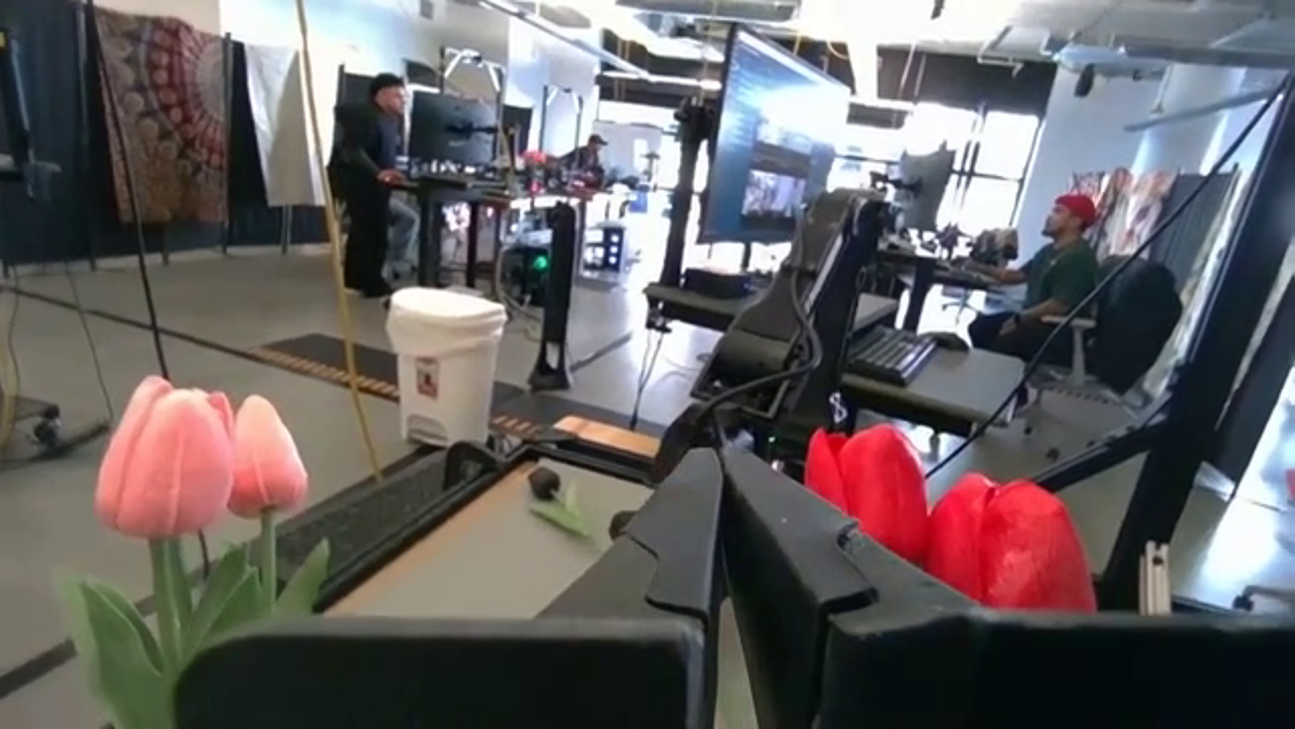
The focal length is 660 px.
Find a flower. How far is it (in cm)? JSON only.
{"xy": [164, 487], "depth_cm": 19.2}
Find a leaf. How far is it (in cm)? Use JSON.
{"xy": [128, 687], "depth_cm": 20.5}
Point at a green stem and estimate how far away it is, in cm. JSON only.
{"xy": [268, 515], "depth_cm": 25.0}
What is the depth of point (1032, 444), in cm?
358.6
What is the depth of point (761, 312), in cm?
57.6
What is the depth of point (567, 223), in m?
3.487
